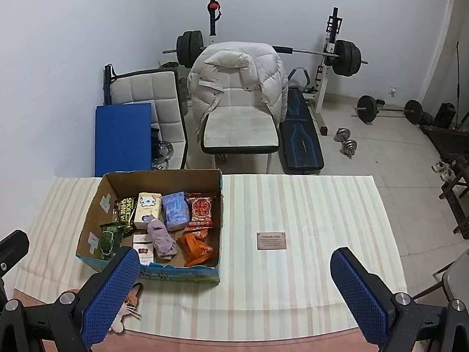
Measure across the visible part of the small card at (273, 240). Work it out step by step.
Physical size: about 7.6 cm
Opposite edges: (256, 241), (286, 240)
Size in pixels = sqrt((286 - 256)^2 + (241 - 240)^2) = 30 px
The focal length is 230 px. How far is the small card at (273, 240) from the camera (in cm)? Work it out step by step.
Distance = focal length * physical size / size in pixels = 230 * 7.6 / 30 = 58.3 cm
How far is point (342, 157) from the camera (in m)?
1.755
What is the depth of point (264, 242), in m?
0.570
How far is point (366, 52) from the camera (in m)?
1.765
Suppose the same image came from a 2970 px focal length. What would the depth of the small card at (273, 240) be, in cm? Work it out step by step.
Distance = focal length * physical size / size in pixels = 2970 * 7.6 / 30 = 752.4 cm
